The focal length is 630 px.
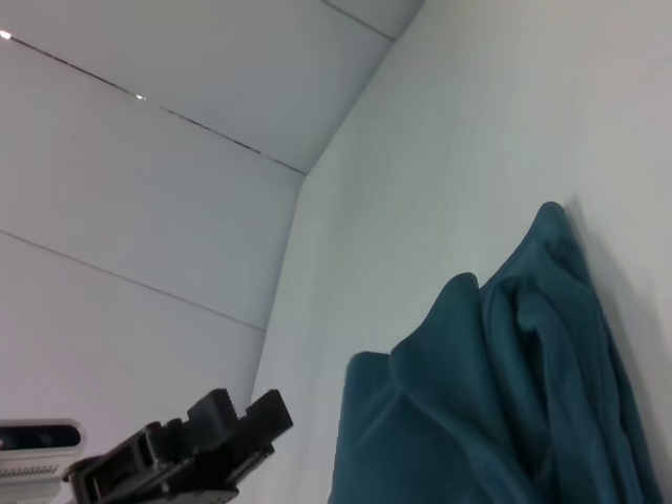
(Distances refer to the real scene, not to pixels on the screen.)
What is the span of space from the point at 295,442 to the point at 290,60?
0.661 metres

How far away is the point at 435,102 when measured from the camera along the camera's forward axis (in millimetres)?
748

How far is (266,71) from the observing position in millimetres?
1126

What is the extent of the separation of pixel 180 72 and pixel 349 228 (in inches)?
19.65

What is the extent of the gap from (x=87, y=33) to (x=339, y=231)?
0.590 meters

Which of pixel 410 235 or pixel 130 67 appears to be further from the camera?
pixel 130 67

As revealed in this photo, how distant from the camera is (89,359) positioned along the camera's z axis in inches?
38.61

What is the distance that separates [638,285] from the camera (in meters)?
0.329

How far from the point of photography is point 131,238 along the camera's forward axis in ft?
3.619

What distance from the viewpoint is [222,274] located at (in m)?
1.149

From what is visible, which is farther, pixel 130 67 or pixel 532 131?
pixel 130 67

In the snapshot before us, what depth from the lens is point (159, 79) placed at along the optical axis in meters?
1.170

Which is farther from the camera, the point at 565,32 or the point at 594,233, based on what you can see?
the point at 565,32

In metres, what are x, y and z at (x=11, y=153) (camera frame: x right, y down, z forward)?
(-0.554, -0.168, 1.073)

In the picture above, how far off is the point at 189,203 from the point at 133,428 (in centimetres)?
42.1

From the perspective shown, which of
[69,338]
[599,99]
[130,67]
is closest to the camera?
[599,99]

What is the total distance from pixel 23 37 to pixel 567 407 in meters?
1.158

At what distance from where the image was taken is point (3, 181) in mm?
1051

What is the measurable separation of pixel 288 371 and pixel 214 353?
23.0 cm

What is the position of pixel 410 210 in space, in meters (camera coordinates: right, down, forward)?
(0.073, -0.048, 0.687)

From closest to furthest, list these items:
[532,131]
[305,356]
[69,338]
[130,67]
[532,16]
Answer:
[532,131] < [532,16] < [305,356] < [69,338] < [130,67]

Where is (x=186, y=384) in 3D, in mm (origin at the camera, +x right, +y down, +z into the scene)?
(-250, 209, 1023)

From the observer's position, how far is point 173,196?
46.12 inches
